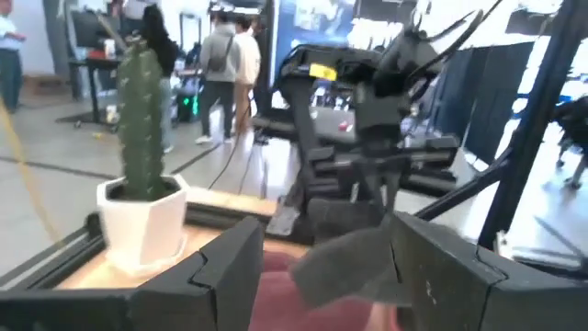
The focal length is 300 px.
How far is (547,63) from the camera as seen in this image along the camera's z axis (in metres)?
0.474

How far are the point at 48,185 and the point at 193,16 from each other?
345.3cm

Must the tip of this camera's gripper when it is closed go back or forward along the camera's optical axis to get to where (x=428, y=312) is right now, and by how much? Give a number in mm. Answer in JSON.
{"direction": "back", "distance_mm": 28}

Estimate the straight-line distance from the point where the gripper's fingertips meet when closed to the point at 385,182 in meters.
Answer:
0.264

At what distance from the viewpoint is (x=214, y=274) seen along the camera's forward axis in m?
0.063

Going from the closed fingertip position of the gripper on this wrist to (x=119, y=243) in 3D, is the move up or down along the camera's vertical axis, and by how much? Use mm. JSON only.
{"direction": "down", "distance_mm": 102}

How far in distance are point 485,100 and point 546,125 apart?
424.8cm

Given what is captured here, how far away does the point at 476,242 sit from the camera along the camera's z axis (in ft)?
1.994

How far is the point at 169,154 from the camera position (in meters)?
3.644

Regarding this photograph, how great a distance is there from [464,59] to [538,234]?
114.94 inches

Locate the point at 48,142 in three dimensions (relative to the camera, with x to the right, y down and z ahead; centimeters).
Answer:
(-320.4, -33.3, 379.8)

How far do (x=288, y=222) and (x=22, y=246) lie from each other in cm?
225.8

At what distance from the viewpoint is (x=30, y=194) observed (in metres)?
2.592

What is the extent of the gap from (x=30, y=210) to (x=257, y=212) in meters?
2.637

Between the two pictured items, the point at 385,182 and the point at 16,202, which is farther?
the point at 16,202

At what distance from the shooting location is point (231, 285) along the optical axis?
0.071 metres

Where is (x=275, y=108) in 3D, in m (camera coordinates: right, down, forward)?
(-0.081, -0.230, 1.131)

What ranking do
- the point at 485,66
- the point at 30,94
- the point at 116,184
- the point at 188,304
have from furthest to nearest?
the point at 30,94
the point at 485,66
the point at 116,184
the point at 188,304

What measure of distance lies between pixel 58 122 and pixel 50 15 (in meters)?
1.754

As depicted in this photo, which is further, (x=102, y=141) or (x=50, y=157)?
(x=102, y=141)

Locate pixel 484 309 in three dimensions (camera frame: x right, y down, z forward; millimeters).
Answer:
(38, 29, 60)

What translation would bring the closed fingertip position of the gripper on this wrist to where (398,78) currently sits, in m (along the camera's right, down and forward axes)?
(0.113, -0.128, 0.251)

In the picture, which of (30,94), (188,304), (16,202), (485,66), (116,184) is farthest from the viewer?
(30,94)

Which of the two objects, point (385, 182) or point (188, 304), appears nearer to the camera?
point (188, 304)

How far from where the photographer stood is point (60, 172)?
10.073 ft

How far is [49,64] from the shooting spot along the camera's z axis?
193.38 inches

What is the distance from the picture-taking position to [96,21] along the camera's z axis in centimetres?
407.5
